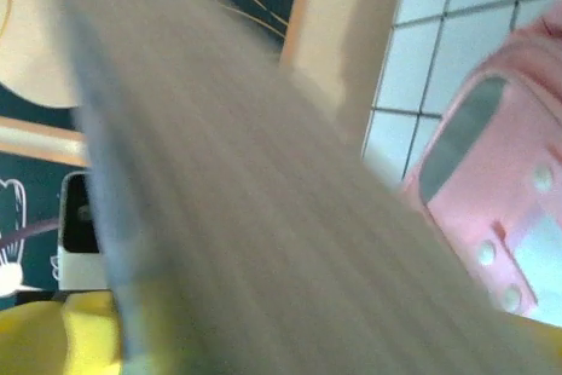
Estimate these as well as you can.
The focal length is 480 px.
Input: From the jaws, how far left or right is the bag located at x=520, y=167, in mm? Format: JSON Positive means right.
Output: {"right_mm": 166}
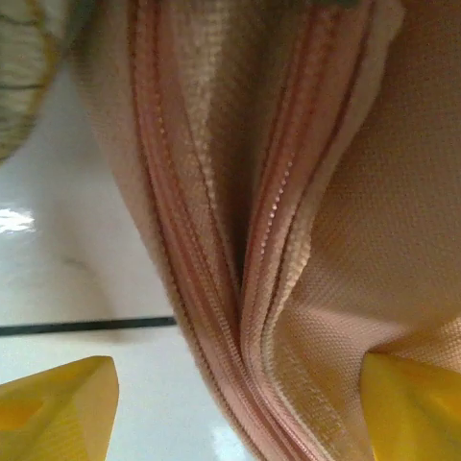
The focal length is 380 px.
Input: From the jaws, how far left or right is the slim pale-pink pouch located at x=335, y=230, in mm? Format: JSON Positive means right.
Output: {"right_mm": 17}
